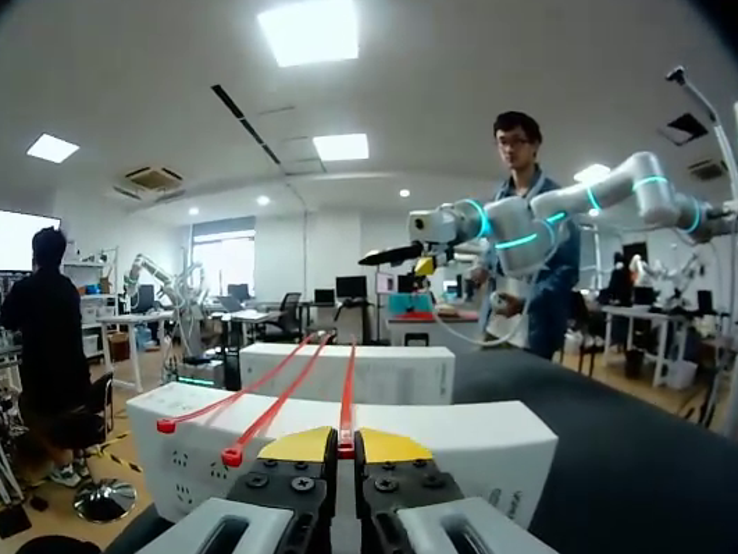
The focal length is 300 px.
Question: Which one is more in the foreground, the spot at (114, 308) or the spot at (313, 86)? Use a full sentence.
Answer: Out of the spot at (114, 308) and the spot at (313, 86), closest to the camera is the spot at (313, 86).

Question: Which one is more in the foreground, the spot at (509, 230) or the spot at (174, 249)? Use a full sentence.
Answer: Out of the spot at (509, 230) and the spot at (174, 249), closest to the camera is the spot at (509, 230).

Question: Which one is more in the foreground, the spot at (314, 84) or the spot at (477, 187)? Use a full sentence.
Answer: Out of the spot at (314, 84) and the spot at (477, 187), closest to the camera is the spot at (314, 84).

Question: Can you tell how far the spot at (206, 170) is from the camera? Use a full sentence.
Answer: Judging by eye, the spot at (206, 170) is 3.34 meters from the camera.

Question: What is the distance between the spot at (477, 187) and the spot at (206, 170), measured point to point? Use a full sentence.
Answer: A string stretched from the spot at (477, 187) to the spot at (206, 170) would measure 3.95 meters.

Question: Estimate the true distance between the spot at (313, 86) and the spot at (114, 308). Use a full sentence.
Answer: The spot at (313, 86) and the spot at (114, 308) sit about 4.21 meters from each other.

